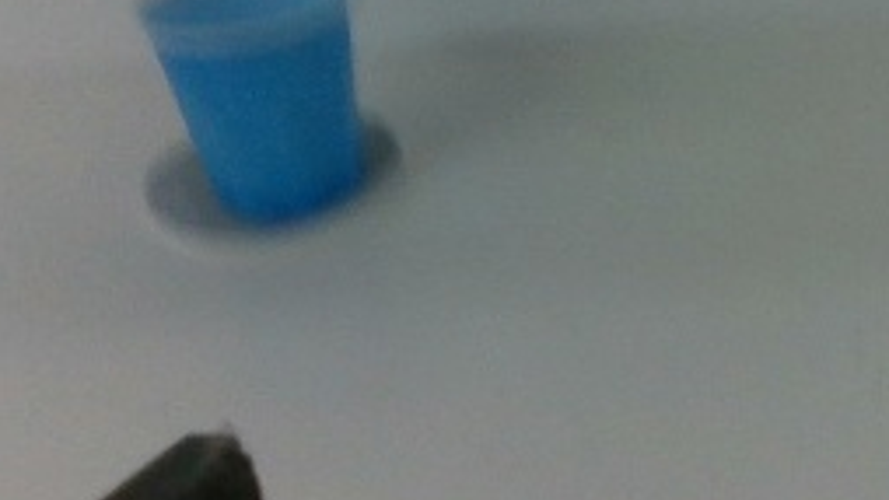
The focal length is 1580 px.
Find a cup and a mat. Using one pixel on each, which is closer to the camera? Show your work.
Cup: pixel (257, 85), depth ~ 51.0 cm
Mat: pixel (187, 190), depth ~ 57.3 cm
Comparison: 51.0 < 57.3
Answer: cup
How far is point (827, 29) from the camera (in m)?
0.657
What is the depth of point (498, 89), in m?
0.630
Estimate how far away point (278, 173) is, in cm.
53.4
